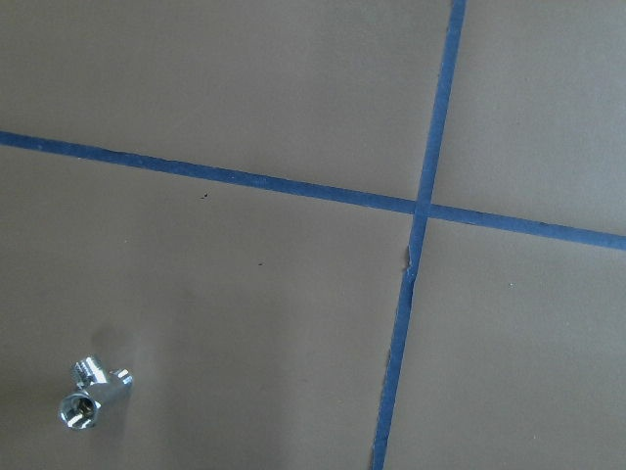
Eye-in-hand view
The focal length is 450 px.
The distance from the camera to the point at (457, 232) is 33.0cm.
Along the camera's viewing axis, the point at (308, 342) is 33.3cm out.
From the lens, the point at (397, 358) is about 33.1cm away.
